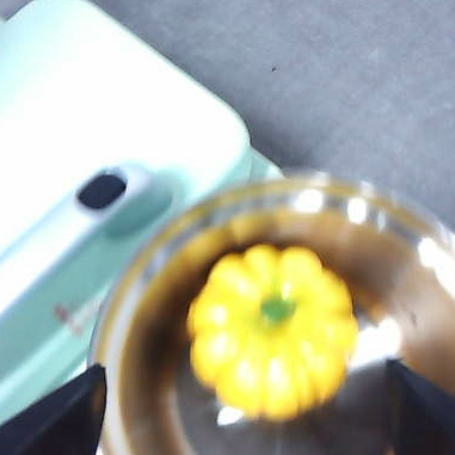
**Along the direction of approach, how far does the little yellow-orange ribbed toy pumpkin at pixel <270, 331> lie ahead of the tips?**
Estimated 10.0 cm.

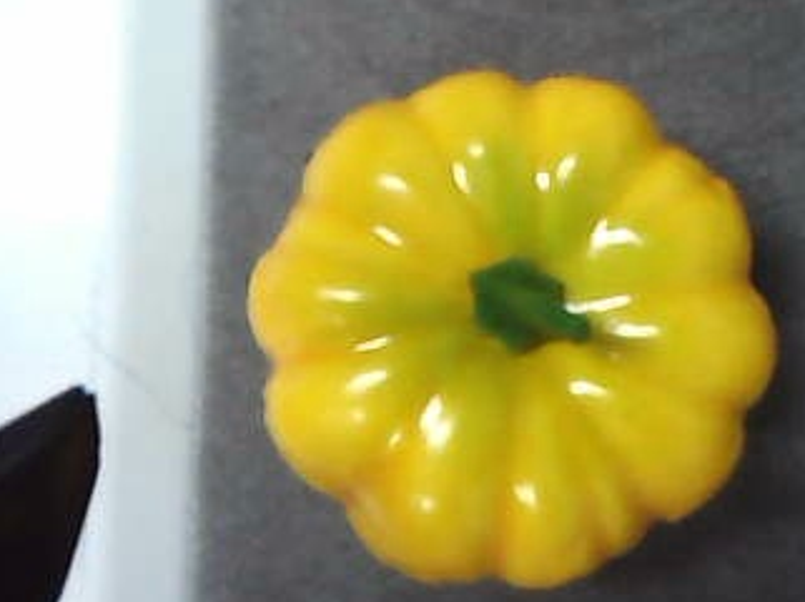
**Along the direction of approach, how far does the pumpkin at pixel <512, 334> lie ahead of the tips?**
Estimated 3.5 cm.

